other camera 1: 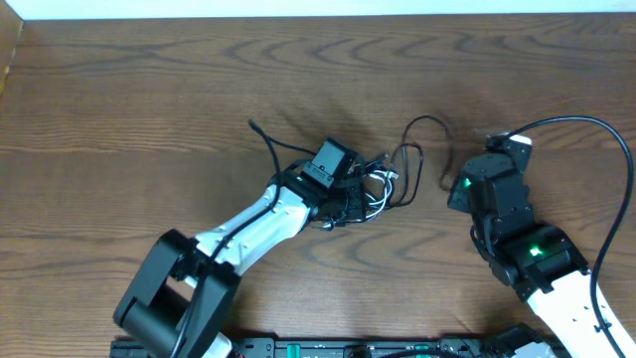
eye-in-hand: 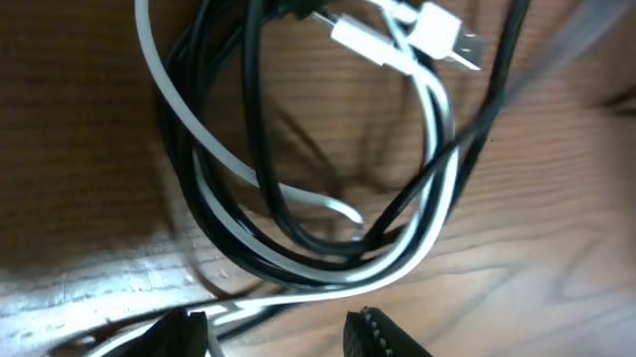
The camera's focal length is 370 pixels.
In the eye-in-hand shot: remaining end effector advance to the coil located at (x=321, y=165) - 2 inches
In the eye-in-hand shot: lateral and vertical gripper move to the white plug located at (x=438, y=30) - 2 inches right and 3 inches up
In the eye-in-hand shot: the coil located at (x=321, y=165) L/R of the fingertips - Right
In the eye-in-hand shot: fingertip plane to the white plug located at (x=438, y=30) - 3 inches
